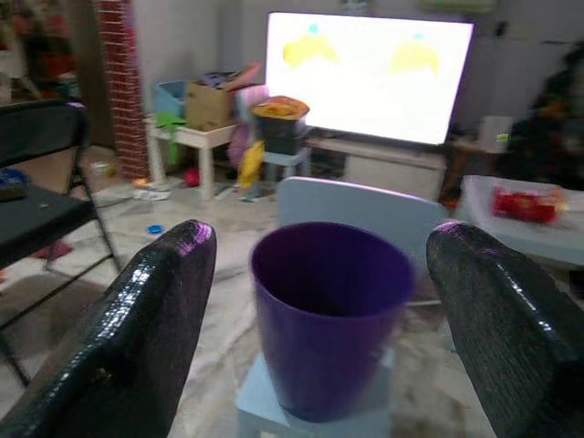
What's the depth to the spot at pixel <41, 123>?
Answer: 900 millimetres.
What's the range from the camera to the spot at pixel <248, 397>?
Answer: 703 millimetres.
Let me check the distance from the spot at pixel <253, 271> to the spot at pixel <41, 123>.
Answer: 704 millimetres.
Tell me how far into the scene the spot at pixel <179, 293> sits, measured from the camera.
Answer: 73 millimetres.
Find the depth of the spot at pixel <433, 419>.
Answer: 942 millimetres.
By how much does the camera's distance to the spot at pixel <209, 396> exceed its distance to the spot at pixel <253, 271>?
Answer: 393 millimetres.
